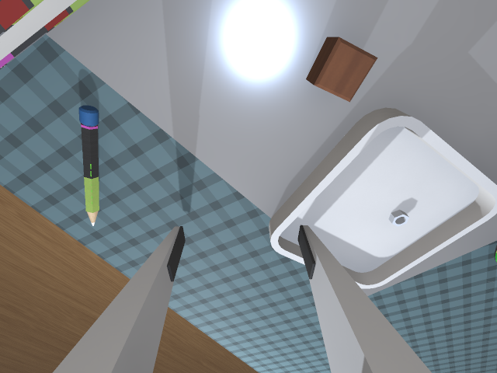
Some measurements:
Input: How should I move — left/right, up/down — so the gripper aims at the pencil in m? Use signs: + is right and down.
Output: (-0.085, -0.058)
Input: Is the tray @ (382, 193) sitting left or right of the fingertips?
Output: right
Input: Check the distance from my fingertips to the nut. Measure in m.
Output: 0.109
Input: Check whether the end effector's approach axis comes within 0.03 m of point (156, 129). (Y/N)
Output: N.
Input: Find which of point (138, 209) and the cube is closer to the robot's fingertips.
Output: point (138, 209)
